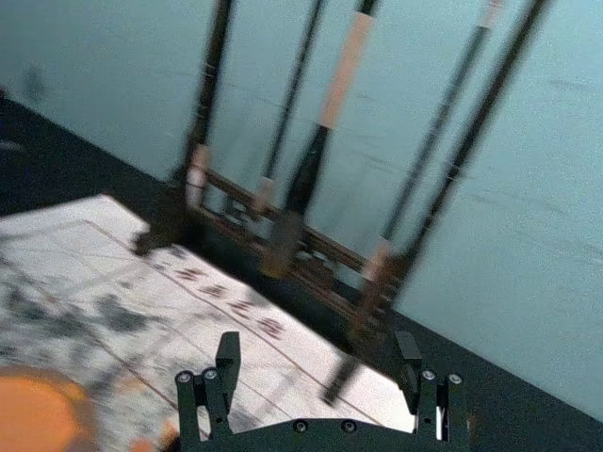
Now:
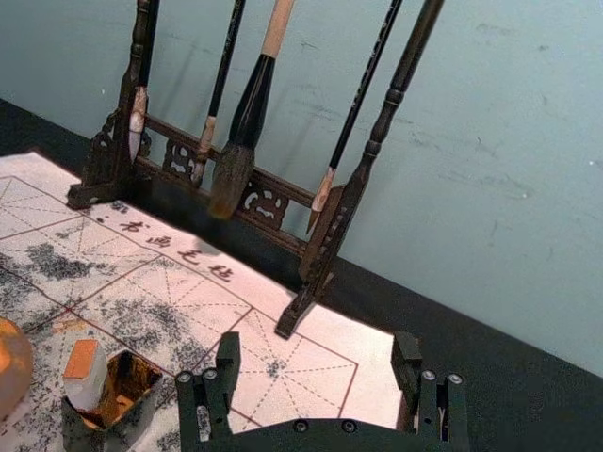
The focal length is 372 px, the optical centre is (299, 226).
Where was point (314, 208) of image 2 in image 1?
[365, 276]
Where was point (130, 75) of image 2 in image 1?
[194, 132]
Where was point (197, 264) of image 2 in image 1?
[247, 317]
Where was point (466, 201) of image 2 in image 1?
[533, 264]
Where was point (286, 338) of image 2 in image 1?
[331, 404]
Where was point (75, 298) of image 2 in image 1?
[135, 355]
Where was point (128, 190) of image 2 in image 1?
[187, 236]
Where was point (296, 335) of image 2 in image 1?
[343, 404]
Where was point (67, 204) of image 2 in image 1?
[132, 250]
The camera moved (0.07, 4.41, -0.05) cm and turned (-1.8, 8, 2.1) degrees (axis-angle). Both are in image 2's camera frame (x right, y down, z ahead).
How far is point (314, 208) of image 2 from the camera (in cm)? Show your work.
Match in image 1: (365, 276)
Lens distortion: small
Without the rotation = (365, 276) rotated by (1.8, -8, -2.1) degrees = (314, 262)
Shift in y = 262 - 208 = 54 px
Pixels from centre = 262 - 226 = 36 px
Depth = (focal length * move down - pixels from centre * move ahead) / shift = (372 * 4.41 - 36 * (-0.05)) / 54 = (1640.52 - (-1.8)) / 54 = 1642.32 / 54 = 30.4 cm
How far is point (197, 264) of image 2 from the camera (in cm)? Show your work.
Match in image 1: (247, 317)
Lens distortion: small
Without the rotation = (247, 317) rotated by (1.8, -8, -2.1) degrees = (197, 310)
Shift in y = 310 - 264 = 46 px
Pixels from centre = 310 - 226 = 84 px
Depth = (focal length * move down - pixels from centre * move ahead) / shift = (372 * 4.41 - 84 * (-0.05)) / 46 = (1640.52 - (-4.2)) / 46 = 1644.72 / 46 = 35.8 cm
